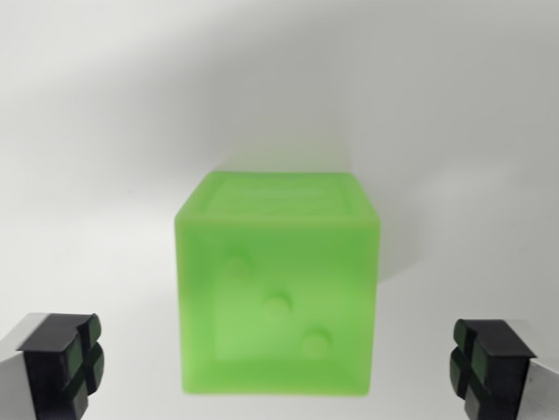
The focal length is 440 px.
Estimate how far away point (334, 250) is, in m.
0.111
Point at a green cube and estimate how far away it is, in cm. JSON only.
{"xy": [278, 248], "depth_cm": 11.2}
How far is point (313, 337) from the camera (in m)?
0.119
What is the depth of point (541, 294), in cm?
17.3
